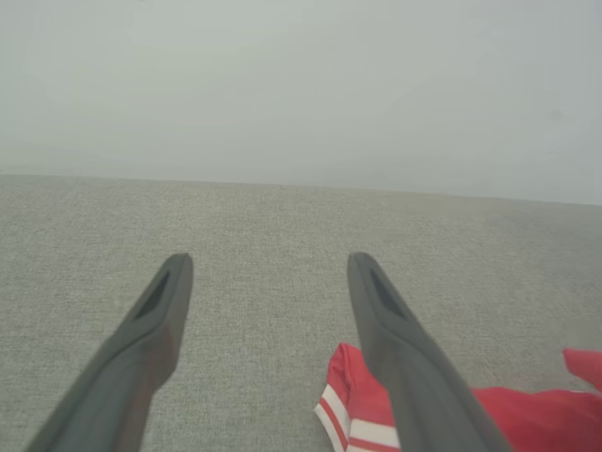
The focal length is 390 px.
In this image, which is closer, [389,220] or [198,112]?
[389,220]

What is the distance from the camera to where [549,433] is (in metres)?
0.21

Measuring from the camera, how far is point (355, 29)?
21.53 inches

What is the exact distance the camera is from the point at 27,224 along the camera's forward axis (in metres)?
0.32

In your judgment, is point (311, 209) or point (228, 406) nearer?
point (228, 406)

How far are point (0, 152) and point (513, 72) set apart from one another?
803mm

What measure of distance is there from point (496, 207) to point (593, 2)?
0.37 meters

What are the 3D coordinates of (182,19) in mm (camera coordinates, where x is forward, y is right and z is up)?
(515, -157, 275)

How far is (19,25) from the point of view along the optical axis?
1.624 feet

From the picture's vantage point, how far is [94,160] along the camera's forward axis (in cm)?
60.4

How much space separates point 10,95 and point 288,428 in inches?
24.03

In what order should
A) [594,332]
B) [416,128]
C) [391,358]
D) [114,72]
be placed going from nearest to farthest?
1. [391,358]
2. [594,332]
3. [114,72]
4. [416,128]

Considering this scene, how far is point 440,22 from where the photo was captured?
55.6 centimetres

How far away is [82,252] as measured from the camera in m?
0.30

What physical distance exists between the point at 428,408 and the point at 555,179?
31.40 inches

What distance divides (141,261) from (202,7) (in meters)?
0.38

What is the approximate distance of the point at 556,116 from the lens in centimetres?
65.4

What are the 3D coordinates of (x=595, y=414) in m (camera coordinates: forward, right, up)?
(0.214, 0.164, -0.105)

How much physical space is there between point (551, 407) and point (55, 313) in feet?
1.01

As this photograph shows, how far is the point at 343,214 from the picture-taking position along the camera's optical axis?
0.40 m

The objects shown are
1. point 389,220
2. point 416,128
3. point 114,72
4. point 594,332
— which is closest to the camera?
point 594,332

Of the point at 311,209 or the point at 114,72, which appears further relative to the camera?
the point at 114,72

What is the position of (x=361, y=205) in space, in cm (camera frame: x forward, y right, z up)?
(42.3, 6.4, 2.2)
